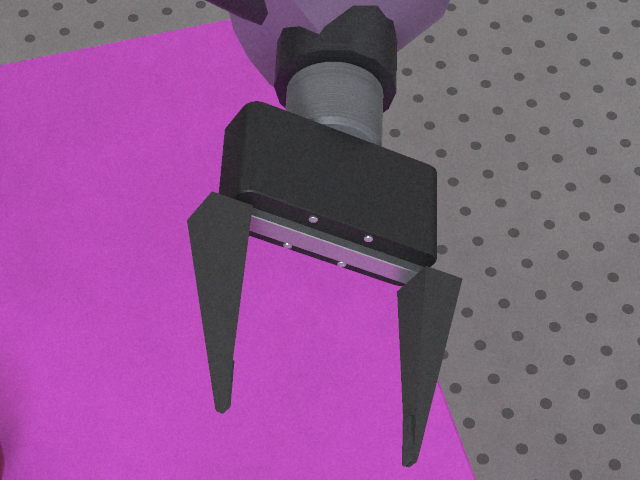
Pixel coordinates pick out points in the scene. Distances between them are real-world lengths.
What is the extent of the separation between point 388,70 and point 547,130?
1204 millimetres

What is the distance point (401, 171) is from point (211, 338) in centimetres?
16.3

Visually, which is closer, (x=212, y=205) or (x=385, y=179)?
(x=212, y=205)

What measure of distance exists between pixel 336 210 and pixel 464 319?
1085mm

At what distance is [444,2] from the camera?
96.3cm

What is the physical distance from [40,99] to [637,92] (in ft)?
3.699

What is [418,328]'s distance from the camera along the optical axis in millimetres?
854

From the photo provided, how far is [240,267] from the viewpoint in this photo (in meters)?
0.810

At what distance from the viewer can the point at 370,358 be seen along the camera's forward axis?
3.530 feet

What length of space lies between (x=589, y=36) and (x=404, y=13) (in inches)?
50.71

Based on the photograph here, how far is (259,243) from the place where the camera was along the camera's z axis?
1.127m

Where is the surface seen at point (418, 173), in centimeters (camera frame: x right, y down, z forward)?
(5.5, -3.7, 89.5)

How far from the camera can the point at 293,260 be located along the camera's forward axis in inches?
44.08

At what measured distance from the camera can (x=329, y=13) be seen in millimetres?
907

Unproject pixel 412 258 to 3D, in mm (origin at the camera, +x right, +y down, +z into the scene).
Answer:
(51, 10, 874)

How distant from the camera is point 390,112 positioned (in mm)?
2095

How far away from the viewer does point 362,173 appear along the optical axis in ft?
2.866

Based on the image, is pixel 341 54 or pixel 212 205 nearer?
pixel 212 205

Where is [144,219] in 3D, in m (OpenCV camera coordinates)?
(-0.125, -0.015, 1.137)

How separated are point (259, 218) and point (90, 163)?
0.355 metres
